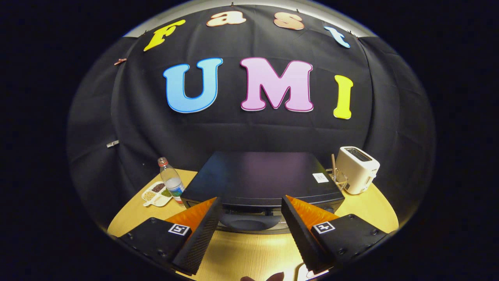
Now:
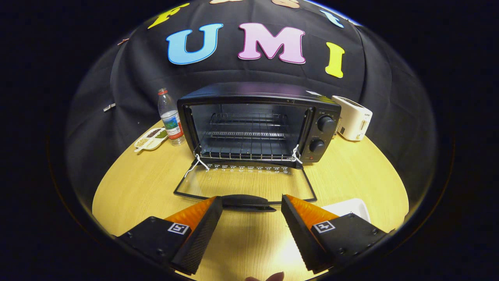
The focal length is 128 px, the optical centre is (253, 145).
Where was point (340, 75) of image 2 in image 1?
[348, 115]
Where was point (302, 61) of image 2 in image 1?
[310, 107]
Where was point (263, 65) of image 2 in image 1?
[268, 117]
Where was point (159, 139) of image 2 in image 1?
[166, 198]
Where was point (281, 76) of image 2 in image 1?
[287, 128]
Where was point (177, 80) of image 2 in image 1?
[178, 131]
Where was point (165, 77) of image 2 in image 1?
[167, 125]
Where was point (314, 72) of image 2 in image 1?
[322, 118]
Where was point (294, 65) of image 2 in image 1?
[301, 114]
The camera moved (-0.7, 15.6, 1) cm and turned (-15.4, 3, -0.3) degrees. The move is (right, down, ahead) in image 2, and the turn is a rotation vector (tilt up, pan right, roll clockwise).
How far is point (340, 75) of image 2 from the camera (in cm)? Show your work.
Same point in image 1: (348, 115)
Lens distortion: too large to triangulate
Depth ≈ 55.4 cm
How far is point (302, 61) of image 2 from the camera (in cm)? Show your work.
Same point in image 1: (310, 107)
Lens distortion: too large to triangulate
Depth ≈ 50.7 cm
